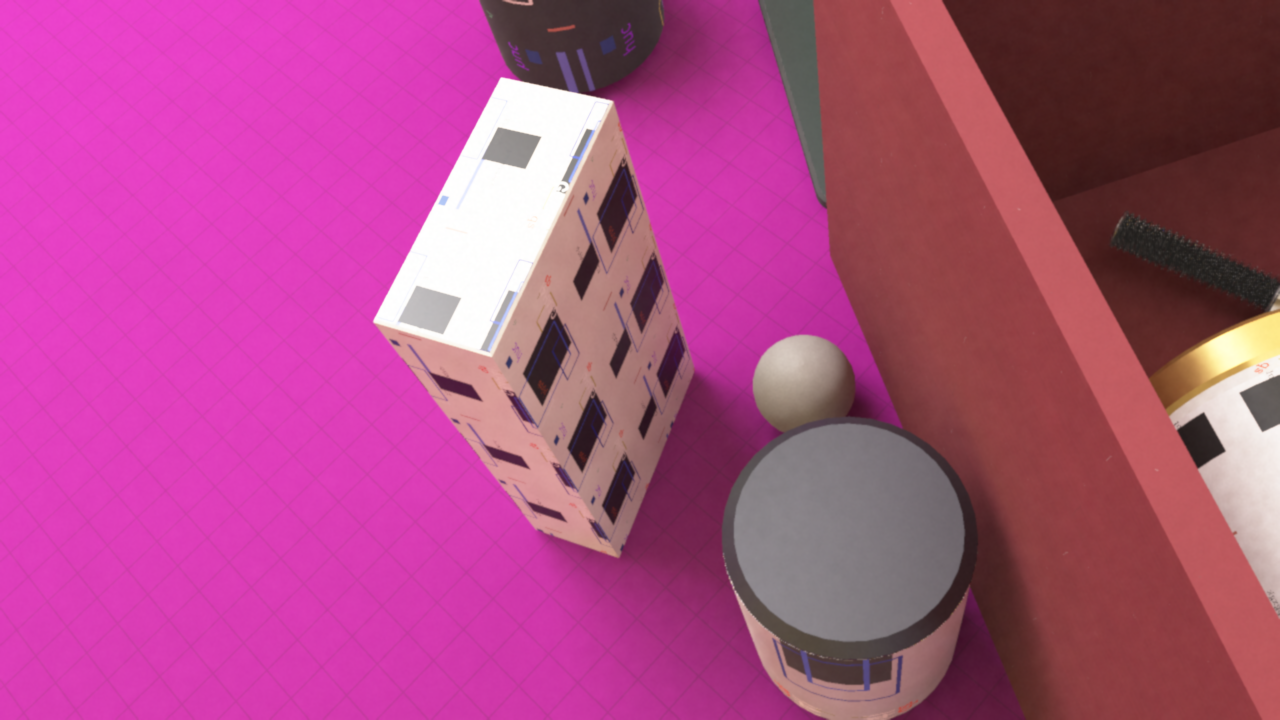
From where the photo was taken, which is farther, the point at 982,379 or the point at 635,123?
the point at 635,123

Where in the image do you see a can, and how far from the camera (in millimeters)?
(851,564), 343 millimeters

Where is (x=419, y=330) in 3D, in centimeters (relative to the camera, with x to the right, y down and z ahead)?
(-5.9, -0.8, 32.2)

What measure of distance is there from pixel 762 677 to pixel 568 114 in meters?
0.221

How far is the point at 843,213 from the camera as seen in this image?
0.451 meters

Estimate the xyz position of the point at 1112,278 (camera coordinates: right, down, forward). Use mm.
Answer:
(191, -33, 485)

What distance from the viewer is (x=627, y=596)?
1.525 ft

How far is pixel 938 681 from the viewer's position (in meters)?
0.421

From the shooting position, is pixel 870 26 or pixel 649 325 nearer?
pixel 870 26

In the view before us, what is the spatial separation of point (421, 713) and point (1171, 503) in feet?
1.033

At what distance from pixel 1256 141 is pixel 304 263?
422 mm

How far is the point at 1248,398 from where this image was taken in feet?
1.217

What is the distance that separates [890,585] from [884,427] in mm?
49

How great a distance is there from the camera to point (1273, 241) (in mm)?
480

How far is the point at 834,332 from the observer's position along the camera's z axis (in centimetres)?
50.0

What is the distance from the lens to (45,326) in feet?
1.882

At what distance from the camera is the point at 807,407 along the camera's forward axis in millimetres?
451

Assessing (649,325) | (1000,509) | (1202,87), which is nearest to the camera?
(1000,509)

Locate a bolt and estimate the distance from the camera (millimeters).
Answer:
(1195,261), 457 millimeters
